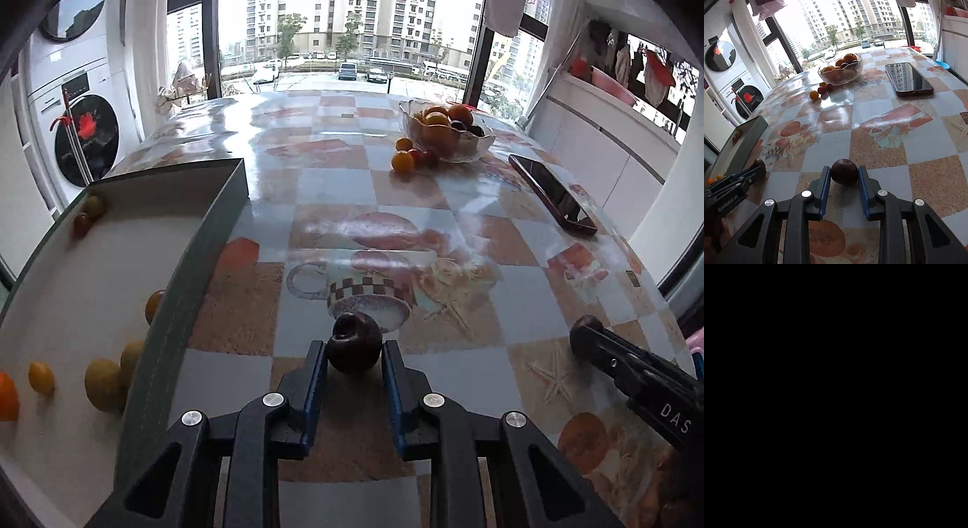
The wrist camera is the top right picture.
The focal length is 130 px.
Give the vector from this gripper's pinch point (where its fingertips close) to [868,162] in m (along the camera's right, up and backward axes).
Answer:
(0.027, 0.010, -0.005)

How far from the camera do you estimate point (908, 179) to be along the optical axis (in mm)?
100

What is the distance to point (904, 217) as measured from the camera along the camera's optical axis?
55 millimetres

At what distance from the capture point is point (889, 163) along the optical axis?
0.396 ft

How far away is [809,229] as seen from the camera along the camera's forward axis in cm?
9.9

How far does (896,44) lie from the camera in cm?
207.8

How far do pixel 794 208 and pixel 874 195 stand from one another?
51mm

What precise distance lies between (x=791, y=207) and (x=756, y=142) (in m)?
0.276

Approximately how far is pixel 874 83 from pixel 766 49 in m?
1.949

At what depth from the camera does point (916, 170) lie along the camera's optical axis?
103mm

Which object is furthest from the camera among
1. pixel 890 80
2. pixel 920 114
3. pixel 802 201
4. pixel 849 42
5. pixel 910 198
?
pixel 849 42

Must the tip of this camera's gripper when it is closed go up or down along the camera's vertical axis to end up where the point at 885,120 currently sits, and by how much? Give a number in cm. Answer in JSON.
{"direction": "up", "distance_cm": 6.1}

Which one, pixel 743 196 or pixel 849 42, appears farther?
pixel 849 42

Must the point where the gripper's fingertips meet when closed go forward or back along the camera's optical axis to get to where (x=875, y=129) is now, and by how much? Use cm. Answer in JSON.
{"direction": "forward", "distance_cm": 3.4}

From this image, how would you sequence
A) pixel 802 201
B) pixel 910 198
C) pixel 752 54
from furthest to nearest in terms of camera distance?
pixel 752 54
pixel 910 198
pixel 802 201

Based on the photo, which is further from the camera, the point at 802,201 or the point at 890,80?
the point at 890,80

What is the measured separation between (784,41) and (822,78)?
181.6cm

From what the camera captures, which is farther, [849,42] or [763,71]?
[849,42]

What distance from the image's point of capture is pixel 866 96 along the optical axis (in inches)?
8.85

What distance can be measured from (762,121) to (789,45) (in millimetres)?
1826

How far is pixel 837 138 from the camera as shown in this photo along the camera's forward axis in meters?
0.176

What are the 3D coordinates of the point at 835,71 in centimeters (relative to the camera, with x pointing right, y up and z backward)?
(-0.2, 14.1, -26.6)

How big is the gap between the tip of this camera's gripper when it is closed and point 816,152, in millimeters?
60

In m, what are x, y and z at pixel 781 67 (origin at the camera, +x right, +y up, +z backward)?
(-0.760, 0.900, -1.457)

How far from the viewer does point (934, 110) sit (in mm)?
141

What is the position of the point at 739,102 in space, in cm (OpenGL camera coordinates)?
(-105.4, 33.9, -103.9)

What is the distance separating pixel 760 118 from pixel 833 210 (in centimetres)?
29.5
